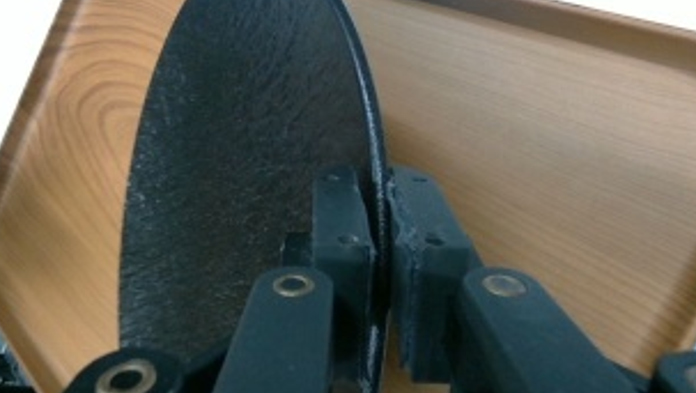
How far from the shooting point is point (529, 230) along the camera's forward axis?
0.17 meters

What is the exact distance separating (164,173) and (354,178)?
0.462 feet

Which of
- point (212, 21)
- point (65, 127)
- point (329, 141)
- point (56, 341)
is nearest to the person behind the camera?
point (329, 141)

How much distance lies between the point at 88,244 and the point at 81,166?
0.05 m

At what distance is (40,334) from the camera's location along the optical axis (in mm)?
297

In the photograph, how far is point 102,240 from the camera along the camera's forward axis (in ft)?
0.91

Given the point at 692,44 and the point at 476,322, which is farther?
the point at 692,44

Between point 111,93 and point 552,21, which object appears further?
point 111,93

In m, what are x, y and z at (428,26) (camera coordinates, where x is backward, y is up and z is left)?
(-0.196, 0.067, -0.032)

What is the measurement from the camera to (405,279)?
0.272ft

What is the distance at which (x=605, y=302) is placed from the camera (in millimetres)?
152

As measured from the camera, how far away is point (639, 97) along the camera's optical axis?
0.16 metres

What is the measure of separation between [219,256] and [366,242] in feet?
0.40

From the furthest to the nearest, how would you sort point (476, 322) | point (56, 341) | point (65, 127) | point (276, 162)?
point (65, 127)
point (56, 341)
point (276, 162)
point (476, 322)

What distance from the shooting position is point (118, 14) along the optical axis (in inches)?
12.15

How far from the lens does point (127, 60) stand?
29.4 centimetres

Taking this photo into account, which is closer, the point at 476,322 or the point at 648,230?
the point at 476,322

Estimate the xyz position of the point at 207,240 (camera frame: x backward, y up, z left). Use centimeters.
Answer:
(-19.6, -1.7, 5.6)

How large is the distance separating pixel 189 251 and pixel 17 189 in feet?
0.70

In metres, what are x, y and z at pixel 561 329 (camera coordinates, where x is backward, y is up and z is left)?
(-0.064, -0.017, -0.027)

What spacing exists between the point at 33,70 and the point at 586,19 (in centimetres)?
34.3

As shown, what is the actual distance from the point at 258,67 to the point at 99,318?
7.10 inches

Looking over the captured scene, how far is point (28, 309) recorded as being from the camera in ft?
1.01
